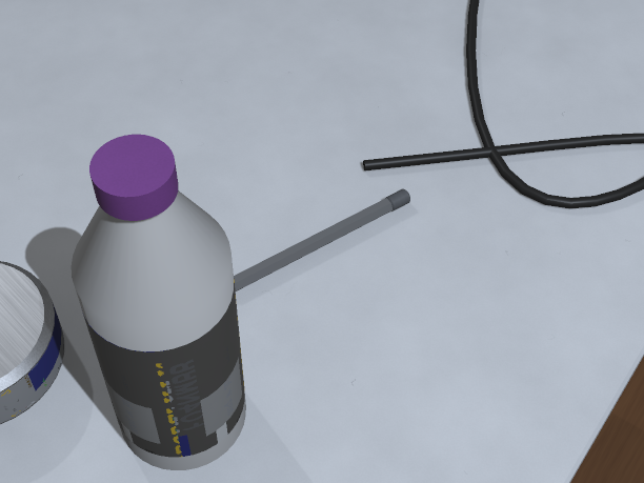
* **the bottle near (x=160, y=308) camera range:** 36.4 cm
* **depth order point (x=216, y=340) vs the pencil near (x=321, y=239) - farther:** the pencil near (x=321, y=239)
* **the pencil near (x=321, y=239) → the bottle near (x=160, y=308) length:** 19.3 cm
